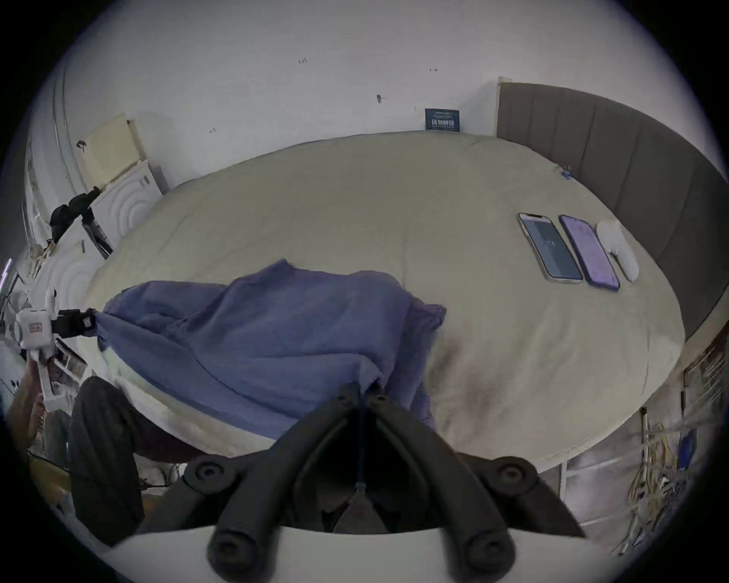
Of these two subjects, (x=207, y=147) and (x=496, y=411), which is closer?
(x=496, y=411)

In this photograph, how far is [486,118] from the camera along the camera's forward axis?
0.73 metres

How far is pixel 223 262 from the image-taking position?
0.30 meters

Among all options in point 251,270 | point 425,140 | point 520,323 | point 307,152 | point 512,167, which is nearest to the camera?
point 520,323

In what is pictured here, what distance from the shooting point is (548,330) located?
171 millimetres

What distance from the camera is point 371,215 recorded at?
1.057ft

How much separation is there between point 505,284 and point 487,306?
0.141ft

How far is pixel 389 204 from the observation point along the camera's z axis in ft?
1.11

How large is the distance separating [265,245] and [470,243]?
11.78 inches

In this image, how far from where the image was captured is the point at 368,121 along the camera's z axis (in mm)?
843

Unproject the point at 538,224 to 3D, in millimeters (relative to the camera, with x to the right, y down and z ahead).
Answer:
(286, -111, 267)

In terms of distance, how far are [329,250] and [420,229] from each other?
0.13 metres

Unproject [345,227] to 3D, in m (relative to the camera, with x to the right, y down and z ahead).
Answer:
(-0.029, -0.096, 0.311)

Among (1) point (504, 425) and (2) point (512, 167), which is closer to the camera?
(1) point (504, 425)

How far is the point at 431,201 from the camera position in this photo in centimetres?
33.2

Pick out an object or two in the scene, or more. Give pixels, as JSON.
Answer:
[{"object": "shirt", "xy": [276, 336]}]

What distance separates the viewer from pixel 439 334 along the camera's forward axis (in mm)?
190

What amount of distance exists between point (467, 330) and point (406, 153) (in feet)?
1.79
